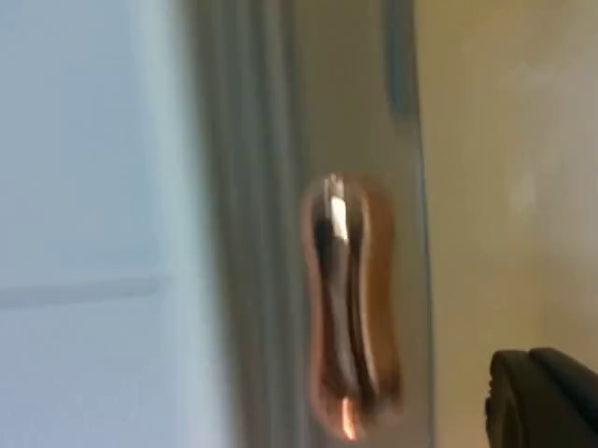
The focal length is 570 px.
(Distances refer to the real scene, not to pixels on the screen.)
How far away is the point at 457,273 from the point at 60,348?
0.865ft

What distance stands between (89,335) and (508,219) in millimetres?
286

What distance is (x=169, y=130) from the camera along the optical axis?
41.5cm

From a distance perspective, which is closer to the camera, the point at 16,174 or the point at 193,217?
the point at 16,174

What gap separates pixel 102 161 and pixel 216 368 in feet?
0.583

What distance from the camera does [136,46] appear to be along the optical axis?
0.401m

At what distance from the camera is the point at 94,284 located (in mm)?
392

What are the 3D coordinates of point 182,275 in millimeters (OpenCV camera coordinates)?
(-89, 31, 426)

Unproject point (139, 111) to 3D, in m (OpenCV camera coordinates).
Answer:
(-0.114, -0.086, 0.403)

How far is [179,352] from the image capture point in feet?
1.405

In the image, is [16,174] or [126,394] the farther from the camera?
[126,394]

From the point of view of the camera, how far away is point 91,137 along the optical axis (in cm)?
38.6

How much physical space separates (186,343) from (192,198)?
10.9cm

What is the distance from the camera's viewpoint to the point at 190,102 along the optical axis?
422mm

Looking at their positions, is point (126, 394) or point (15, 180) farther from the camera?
point (126, 394)

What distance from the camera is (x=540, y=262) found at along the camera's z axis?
34.9 cm

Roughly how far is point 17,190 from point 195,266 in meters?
0.131

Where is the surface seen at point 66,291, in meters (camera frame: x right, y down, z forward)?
(-0.156, 0.038, 0.382)

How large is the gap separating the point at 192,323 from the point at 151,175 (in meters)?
0.114

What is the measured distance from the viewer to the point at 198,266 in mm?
433

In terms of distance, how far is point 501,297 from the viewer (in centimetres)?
36.2
